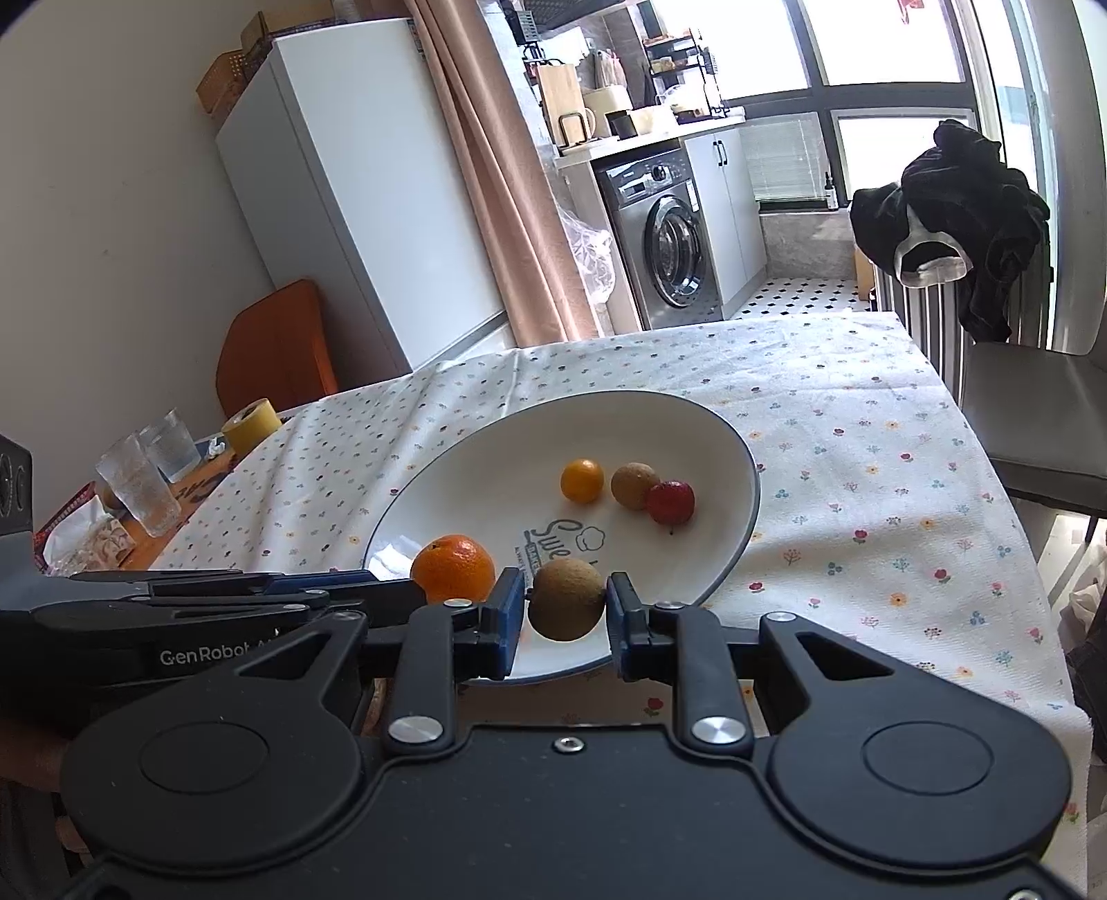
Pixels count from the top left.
Query: Tell me if the orange at pixel [582, 479] would slide into a 0.5 inches opening without touching the sides. (yes/no)
Result: No.
Query: Tell me: the orange at pixel [582, 479] or the yellow tape roll, which is nearer the camera? Tell me briefly.
Result: The orange.
Query: Next: the plate or the brown fruit at pixel [566, 595], which is closer to the camera? Tell me briefly.
Result: The brown fruit is closer to the camera.
Query: Calculate the distance from the brown fruit at pixel [566, 595] to the yellow tape roll at pixel [255, 423]. (in inches) Tell me briefly.
Result: 24.3 inches
